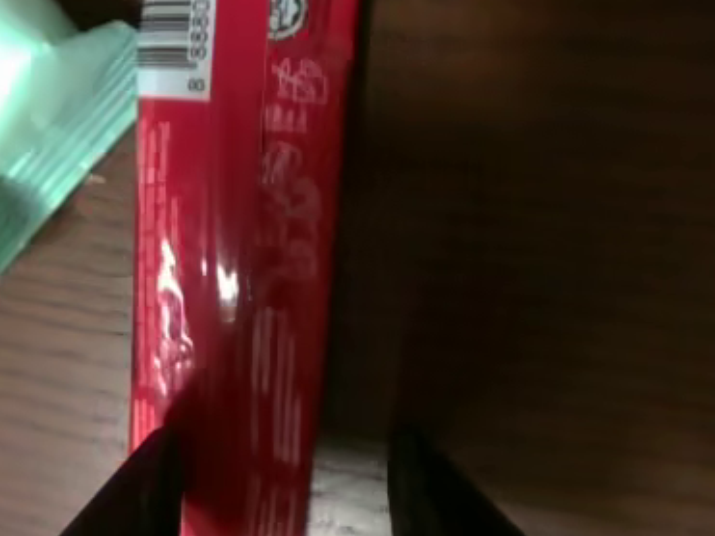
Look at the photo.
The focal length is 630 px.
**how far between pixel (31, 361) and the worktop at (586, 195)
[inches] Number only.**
3.6

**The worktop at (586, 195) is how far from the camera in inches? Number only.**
3.7

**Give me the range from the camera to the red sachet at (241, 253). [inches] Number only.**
3.3

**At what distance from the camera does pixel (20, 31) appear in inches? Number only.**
3.0

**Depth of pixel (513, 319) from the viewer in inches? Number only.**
3.8

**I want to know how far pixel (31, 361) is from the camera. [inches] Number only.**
4.0

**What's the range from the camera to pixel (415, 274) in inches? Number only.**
3.8

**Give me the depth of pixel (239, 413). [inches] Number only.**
3.5

